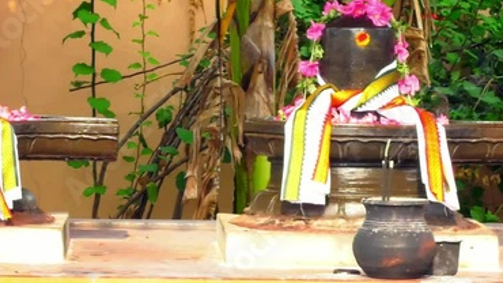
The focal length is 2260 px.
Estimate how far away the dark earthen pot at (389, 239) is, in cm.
680.5
